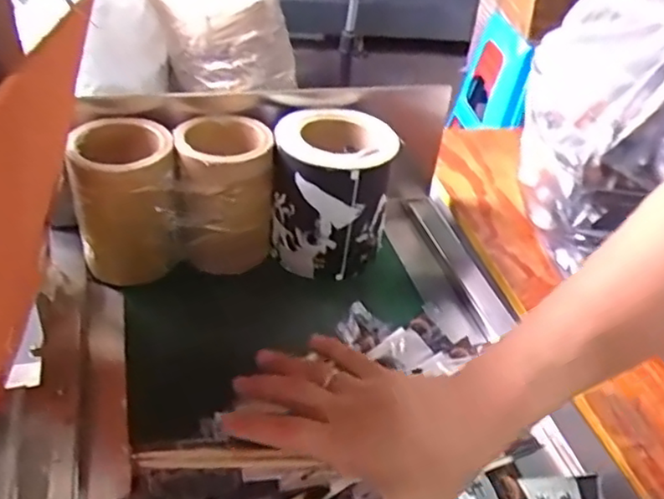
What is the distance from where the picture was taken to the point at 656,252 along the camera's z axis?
34.4 cm

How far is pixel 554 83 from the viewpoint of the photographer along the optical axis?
25.73 inches

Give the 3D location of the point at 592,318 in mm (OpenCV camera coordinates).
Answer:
(142, 38, 345)

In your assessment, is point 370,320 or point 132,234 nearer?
point 370,320

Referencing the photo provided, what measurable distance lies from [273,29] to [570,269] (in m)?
1.43

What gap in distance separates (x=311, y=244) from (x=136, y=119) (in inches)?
8.34

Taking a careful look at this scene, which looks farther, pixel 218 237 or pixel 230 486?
pixel 218 237

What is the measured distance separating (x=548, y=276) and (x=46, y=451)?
517 mm

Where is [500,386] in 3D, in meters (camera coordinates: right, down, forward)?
(0.092, 0.075, 0.345)

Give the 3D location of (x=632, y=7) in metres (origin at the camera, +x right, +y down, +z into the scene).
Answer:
(0.253, -0.204, 0.531)

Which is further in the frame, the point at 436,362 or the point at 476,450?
the point at 436,362

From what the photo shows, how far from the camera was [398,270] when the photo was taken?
72.6cm

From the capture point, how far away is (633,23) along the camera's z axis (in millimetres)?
539

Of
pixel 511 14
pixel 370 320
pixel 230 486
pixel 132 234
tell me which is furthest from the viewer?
pixel 511 14

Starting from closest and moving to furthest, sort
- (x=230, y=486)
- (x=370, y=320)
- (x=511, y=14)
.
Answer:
(x=230, y=486)
(x=370, y=320)
(x=511, y=14)

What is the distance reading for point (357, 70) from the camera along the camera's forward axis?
2709mm

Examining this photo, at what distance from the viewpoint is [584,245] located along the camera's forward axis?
1.951 feet

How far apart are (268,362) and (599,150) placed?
338 millimetres

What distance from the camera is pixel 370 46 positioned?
2.68 meters

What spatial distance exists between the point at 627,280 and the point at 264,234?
0.40m

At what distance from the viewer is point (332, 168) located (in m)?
0.59

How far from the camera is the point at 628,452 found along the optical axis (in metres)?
0.53

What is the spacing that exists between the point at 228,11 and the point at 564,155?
4.332 ft
